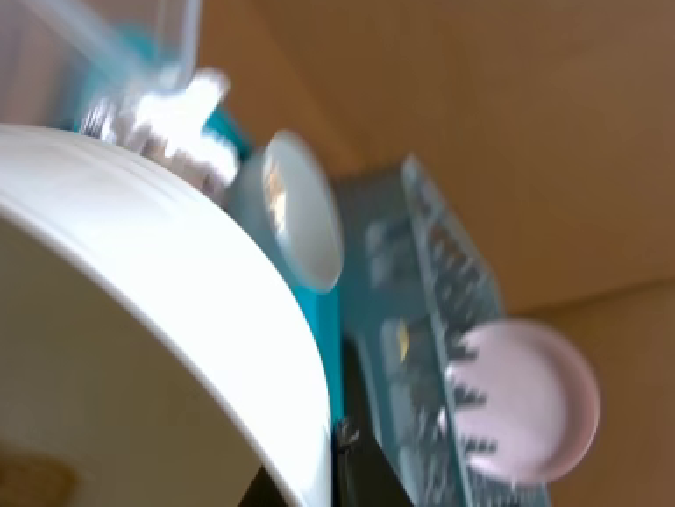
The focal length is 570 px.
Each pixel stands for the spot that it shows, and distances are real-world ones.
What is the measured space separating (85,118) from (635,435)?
1.116 meters

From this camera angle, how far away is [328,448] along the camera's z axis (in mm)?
82

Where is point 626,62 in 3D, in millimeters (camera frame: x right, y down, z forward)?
(346, -229, 678)

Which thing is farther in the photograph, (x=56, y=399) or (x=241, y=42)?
(x=241, y=42)

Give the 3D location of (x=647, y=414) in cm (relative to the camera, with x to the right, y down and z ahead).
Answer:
(57.9, 30.1, 107.4)

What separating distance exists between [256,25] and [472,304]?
580 millimetres

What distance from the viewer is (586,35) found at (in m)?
0.644

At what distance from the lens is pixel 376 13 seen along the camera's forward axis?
60.9 centimetres

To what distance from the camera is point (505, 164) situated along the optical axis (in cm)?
82.5

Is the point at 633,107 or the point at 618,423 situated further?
the point at 618,423

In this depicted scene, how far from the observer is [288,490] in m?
0.065

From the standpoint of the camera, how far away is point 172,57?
8.97 inches

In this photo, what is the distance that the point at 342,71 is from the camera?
0.671 m

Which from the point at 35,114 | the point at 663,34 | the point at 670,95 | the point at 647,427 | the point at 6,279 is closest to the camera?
the point at 6,279

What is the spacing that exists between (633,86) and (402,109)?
0.290 meters

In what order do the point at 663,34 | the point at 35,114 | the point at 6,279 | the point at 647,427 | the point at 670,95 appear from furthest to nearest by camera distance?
1. the point at 647,427
2. the point at 670,95
3. the point at 663,34
4. the point at 35,114
5. the point at 6,279

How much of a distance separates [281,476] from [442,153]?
77.1cm

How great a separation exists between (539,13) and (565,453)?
19.48 inches

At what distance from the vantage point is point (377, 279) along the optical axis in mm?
525

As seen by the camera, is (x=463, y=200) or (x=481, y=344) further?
(x=463, y=200)

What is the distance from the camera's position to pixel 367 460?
0.075 m

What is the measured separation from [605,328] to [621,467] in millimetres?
266

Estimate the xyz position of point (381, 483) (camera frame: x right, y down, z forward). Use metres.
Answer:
(0.005, 0.028, 0.069)
